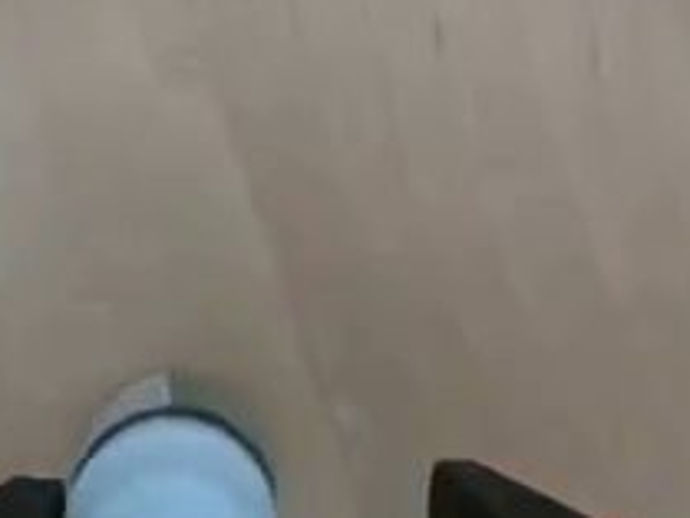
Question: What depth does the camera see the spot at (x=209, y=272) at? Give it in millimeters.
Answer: 118

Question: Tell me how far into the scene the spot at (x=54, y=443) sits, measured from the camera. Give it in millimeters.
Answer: 115

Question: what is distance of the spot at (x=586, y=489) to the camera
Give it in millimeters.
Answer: 128

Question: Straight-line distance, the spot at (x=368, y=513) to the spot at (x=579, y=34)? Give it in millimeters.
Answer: 58

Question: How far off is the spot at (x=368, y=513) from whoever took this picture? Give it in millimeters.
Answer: 123

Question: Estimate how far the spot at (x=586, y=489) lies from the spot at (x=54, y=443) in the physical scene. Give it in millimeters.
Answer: 61

